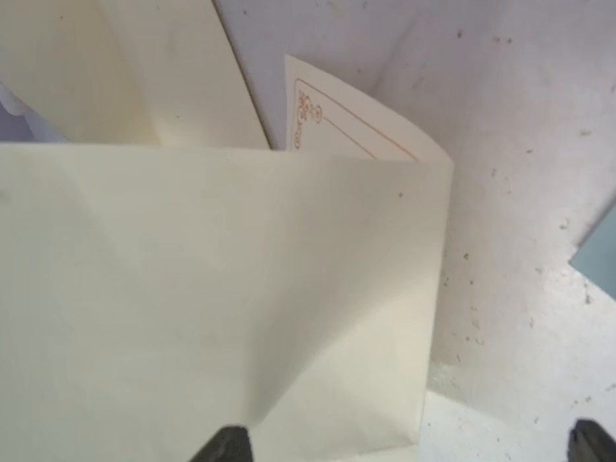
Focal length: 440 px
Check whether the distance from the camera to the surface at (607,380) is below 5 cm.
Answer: No.
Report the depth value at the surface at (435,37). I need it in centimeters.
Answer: I'd estimate 11.3 cm.
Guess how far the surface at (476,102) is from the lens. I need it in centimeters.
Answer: I'd estimate 11.1 cm.
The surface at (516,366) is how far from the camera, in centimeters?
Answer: It's 14.0 cm away.
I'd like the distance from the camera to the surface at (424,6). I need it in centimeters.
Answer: I'd say 11.1 cm.
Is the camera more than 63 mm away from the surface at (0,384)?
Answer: Yes.
